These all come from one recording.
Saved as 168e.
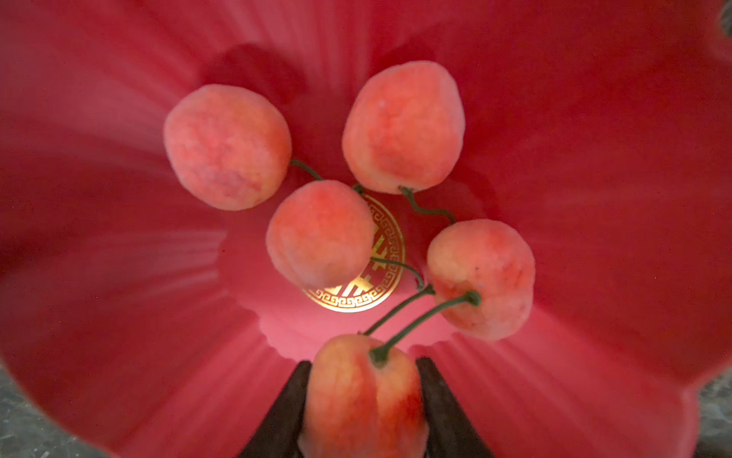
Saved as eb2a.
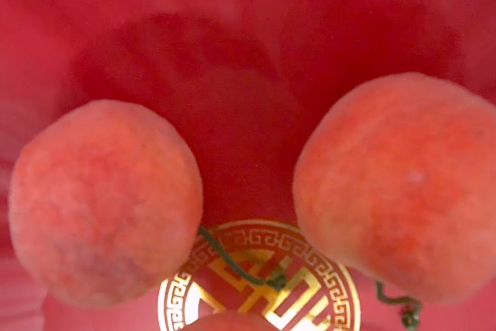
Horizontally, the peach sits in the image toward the left.
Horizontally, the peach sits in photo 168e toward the left.
